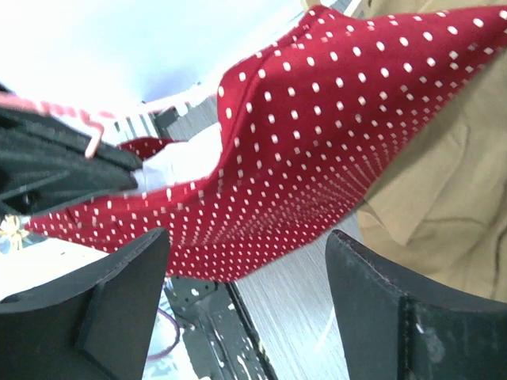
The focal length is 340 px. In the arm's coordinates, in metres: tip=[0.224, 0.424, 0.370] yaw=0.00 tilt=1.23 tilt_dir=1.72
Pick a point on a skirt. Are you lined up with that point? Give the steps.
Skirt: at (316, 150)
Going straight down, the gripper lands at: (347, 286)
Gap right in the picture ≈ 0.024 m (measured parallel to the ground, though from here the point appears left of the landing spot)
Gap up in the picture ≈ 0.061 m
Picture right, in the arm's axes = (cos(yaw), sin(yaw)) = (cos(0.00), sin(0.00)) = (1.000, 0.000)
Picture up, in the arm's axes = (-sin(yaw), cos(yaw)) = (0.000, 1.000)
Move = gap right × picture right + gap up × picture up = 0.024 × (1.000, 0.000) + 0.061 × (0.000, 1.000) = (0.024, 0.061) m
New position = tip + move = (0.224, 0.424) + (0.024, 0.061) = (0.248, 0.485) m
Length of the move = √(0.024² + 0.061²) = 0.066 m
Lined up (within 0.02 m)? 0.066 ≥ 0.02, so no
